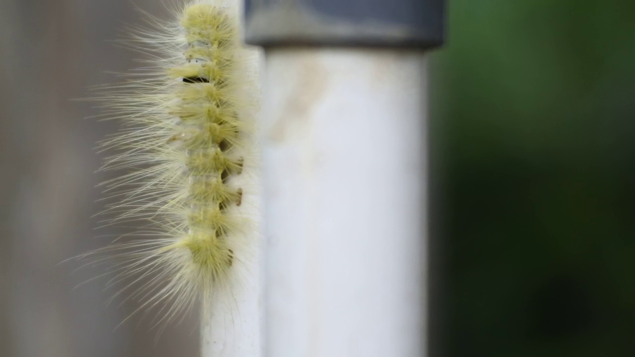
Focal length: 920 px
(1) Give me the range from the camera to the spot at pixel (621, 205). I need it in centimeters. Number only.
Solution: 13.7
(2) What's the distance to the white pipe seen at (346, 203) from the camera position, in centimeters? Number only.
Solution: 12.9
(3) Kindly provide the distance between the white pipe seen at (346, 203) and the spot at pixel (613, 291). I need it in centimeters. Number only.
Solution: 4.3
